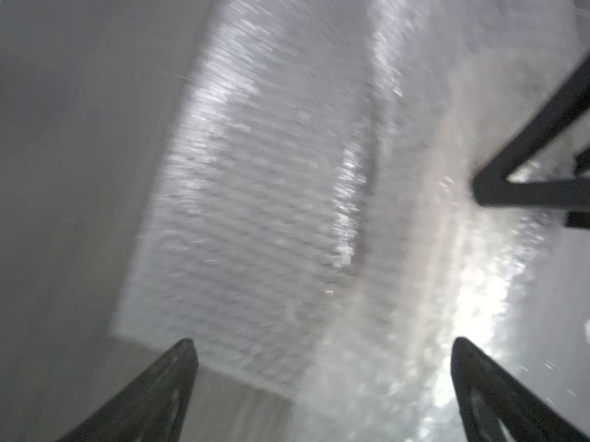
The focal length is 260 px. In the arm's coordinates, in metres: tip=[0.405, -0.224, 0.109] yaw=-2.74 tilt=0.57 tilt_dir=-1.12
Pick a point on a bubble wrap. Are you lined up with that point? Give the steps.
Bubble wrap: at (323, 256)
Going straight down, the gripper lands at: (319, 298)
Error right in the image ≈ 0.003 m
Error up in the image ≈ 0.027 m
Image right, in the arm's axes = (cos(yaw), sin(yaw)) = (cos(-2.74), sin(-2.74)) = (-0.920, -0.391)
Image up, in the arm's axes = (-sin(yaw), cos(yaw)) = (0.391, -0.920)
Move = error right × image right + error up × image up = 0.003 × (-0.920, -0.391) + 0.027 × (0.391, -0.920) = (0.008, -0.026) m
Target = tip + move = (0.405, -0.224) + (0.008, -0.026) = (0.413, -0.250) m
Distance to move = √(0.008² + (-0.026)²) = 0.027 m
Lined up (within 0.02 m)? 0.027 ≥ 0.02, so no
